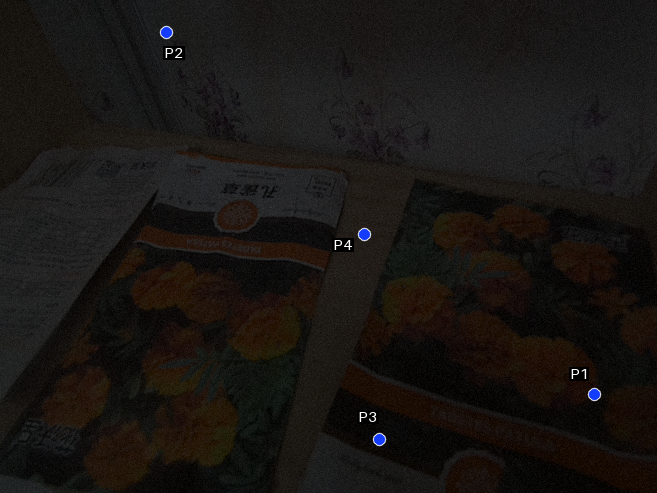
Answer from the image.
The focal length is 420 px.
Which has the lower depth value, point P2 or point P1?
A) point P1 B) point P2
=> A)
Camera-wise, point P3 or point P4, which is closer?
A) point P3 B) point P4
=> A)
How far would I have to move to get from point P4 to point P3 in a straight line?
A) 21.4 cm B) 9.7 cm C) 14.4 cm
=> B)
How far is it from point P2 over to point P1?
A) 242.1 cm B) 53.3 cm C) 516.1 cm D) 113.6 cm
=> B)
